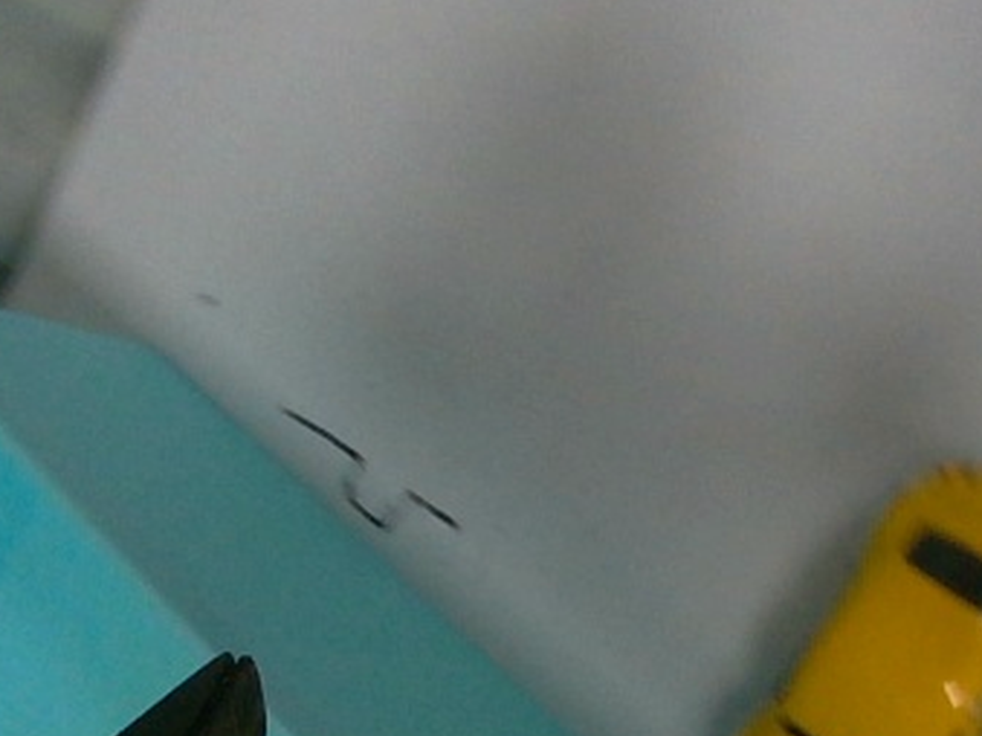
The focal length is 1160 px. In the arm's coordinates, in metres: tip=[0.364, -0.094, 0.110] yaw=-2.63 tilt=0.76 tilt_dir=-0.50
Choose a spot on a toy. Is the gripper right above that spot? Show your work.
Toy: at (911, 679)
Where the gripper would land: (968, 592)
Error right in the image: about -0.011 m
Error up in the image: about -0.018 m
Image right, in the arm's axes = (cos(yaw), sin(yaw)) = (cos(-2.63), sin(-2.63)) = (-0.872, -0.490)
Image up, in the arm's axes = (-sin(yaw), cos(yaw)) = (0.490, -0.872)
Move = error right * image right + error up * image up = -0.011 * (-0.872, -0.490) + (-0.018) * (0.490, -0.872) = (0.001, 0.021) m
Goal = tip + move = (0.364, -0.094) + (0.001, 0.021) = (0.365, -0.073) m
Distance to move = sqrt(0.001^2 + 0.021^2) = 0.021 m
Lined up (within 0.02 m)? 0.021 >= 0.02, so no
